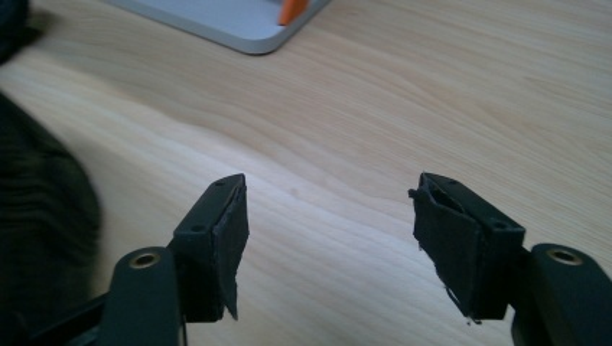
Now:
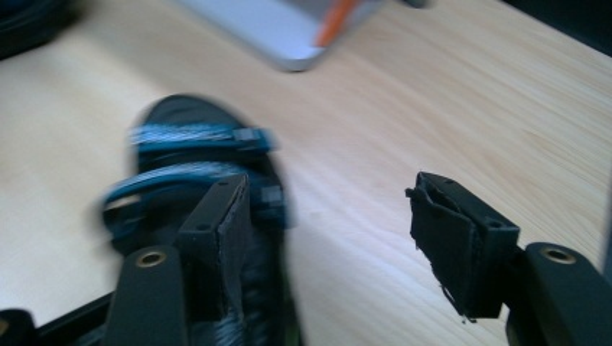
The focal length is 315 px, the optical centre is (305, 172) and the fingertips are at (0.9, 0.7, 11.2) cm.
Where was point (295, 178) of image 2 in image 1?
[269, 155]
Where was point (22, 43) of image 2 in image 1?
out of view
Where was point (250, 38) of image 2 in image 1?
[210, 27]
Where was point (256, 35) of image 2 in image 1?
[216, 24]
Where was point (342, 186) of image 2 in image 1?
[323, 157]
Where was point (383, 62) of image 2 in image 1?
[355, 34]
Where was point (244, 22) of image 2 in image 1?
[204, 14]
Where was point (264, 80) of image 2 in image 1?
[229, 66]
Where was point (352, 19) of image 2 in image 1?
out of view
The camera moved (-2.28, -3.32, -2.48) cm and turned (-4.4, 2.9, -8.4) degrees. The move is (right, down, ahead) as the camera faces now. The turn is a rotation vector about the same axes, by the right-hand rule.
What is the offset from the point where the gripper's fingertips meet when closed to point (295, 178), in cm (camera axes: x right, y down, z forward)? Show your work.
Same point in image 1: (269, 155)
Lens distortion: small
Without the rotation = (269, 155) rotated by (4.4, -2.9, 8.4) degrees = (257, 124)
Disparity in y = 124 - 178 = -54 px
Pixels from centre = 124 - 172 = -48 px
Depth = (focal length * move down - pixels from centre * move ahead) / disparity = (315 * (-3.32) - (-48) * (-2.48)) / (-54) = (-1045.8 - 119.04) / (-54) = -1164.84 / (-54) = 21.6 cm
Right of the camera = (x - centre x) * depth / focal length = (295 - 305) * 21.6 / 315 = -0.7 cm
Down from the camera = (y - centre y) * depth / focal length = (178 - 172) * 21.6 / 315 = 0.4 cm
From the fingertips = (right, down, depth) - fingertips = (-0.7, 0.4, 21.6) - (0.9, 0.7, 11.2) = (-1.6, -0.3, 10.4) cm
Between the fingers? no
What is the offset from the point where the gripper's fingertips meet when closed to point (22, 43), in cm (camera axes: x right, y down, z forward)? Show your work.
Same point in image 1: out of view, so can't triangulate
Estimated depth ~ 22.8 cm
Right of the camera ~ -20.7 cm
Down from the camera ~ -9.4 cm
From the fingertips = (right, down, depth) - fingertips = (-20.7, -9.4, 22.8) - (0.9, 0.7, 11.2) = (-21.6, -10.1, 11.6) cm
Between the fingers? no
